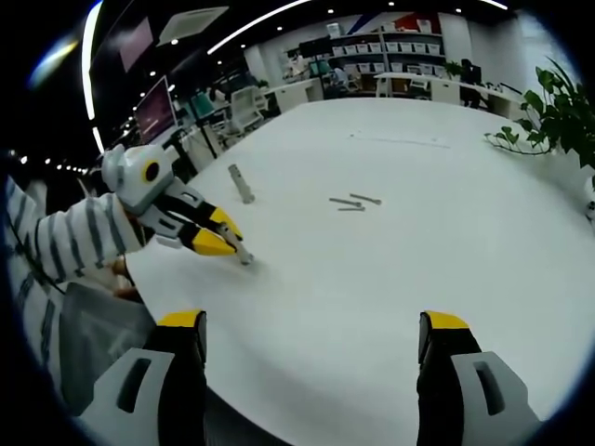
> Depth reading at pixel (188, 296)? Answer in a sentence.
Looking through the camera, pixel (188, 296) is about 24.4 cm away.
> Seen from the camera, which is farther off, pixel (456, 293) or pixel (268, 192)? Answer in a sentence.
Checking pixel (456, 293) against pixel (268, 192), the farther from the camera turns out to be pixel (268, 192).
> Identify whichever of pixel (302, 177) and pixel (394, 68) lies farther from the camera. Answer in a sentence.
Of pixel (302, 177) and pixel (394, 68), the one with the larger depth is pixel (394, 68).
